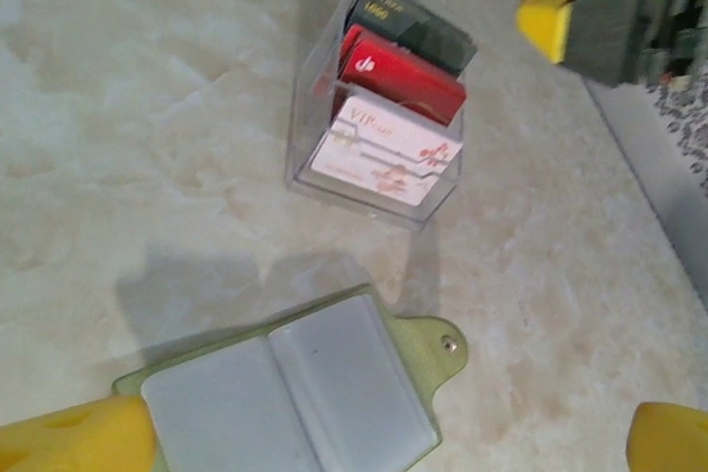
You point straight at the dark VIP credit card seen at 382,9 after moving 5 mm left and 64 mm up.
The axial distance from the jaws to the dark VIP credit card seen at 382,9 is 280 mm.
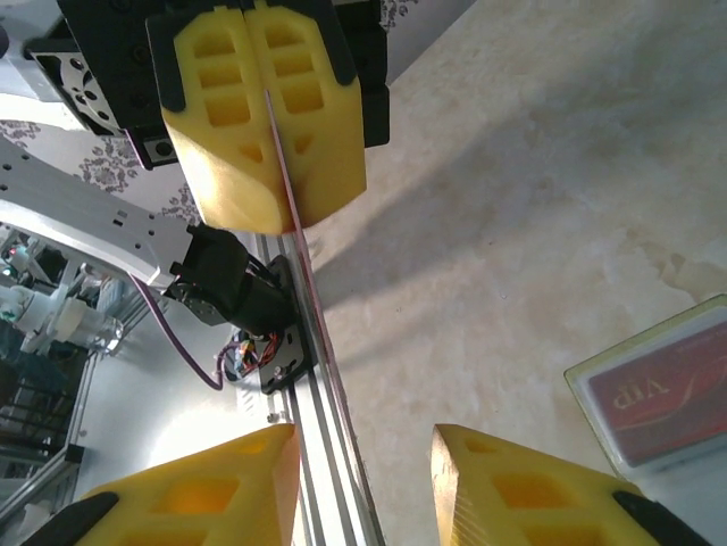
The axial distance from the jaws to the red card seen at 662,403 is 124 mm.
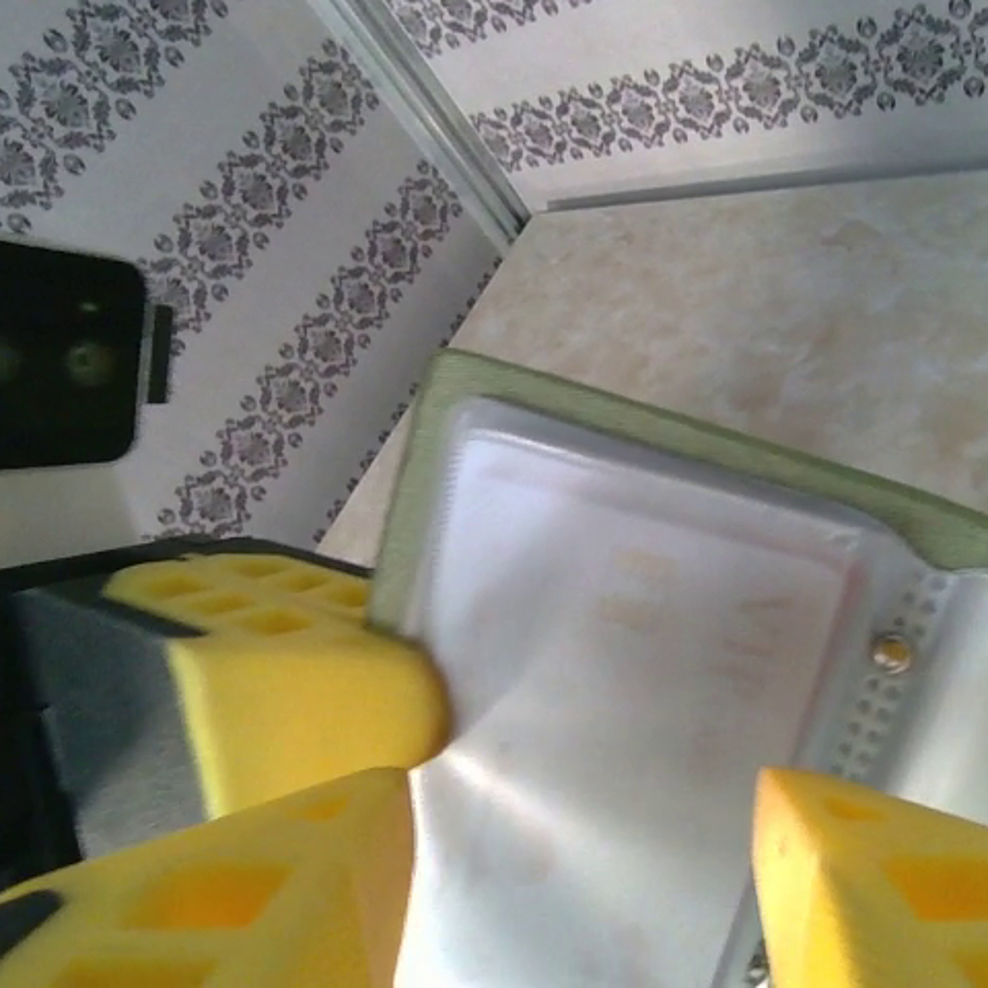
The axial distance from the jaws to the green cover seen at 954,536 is 25 mm.
